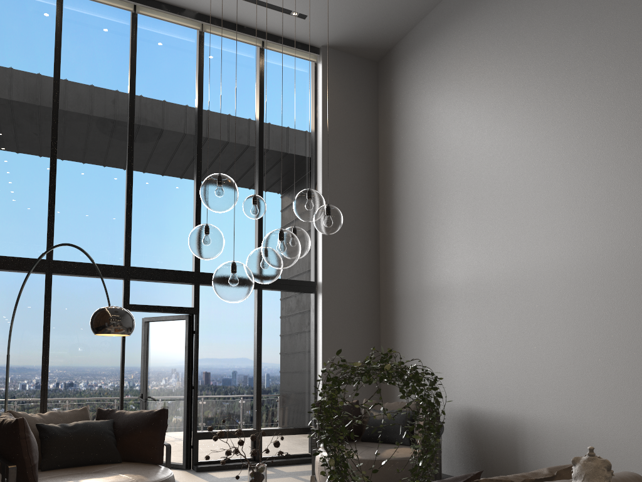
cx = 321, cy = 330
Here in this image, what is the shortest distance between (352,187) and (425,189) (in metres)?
1.25

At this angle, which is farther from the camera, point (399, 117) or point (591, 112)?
point (399, 117)

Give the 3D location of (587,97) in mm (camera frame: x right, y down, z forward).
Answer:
(2440, -2128, 5020)

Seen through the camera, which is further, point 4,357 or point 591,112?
point 4,357

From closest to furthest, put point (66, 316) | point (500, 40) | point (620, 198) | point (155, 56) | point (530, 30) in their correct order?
point (620, 198), point (530, 30), point (500, 40), point (66, 316), point (155, 56)

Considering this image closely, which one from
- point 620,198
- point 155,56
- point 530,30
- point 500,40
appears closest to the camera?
point 620,198

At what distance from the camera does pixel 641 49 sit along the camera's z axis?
15.0 feet

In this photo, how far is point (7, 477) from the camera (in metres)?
3.86

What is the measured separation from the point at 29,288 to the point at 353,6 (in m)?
5.36

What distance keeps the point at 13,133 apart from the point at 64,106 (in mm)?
680

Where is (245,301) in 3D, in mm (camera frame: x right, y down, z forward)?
(-1026, -392, 7454)

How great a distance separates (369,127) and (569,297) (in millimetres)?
4437

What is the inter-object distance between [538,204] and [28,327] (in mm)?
5717

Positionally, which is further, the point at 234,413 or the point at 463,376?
the point at 234,413

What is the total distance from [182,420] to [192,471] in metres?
0.68

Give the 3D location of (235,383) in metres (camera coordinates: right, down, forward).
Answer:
(-1.14, 0.71, 7.31)

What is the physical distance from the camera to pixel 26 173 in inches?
251

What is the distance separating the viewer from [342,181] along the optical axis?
7.96 metres

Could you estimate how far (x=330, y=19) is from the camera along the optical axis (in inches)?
291

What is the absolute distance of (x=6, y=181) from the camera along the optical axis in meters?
6.29

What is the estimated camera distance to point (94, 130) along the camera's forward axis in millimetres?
6753

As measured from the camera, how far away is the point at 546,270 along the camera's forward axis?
17.6 feet

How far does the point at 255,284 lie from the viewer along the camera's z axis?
7.42 metres
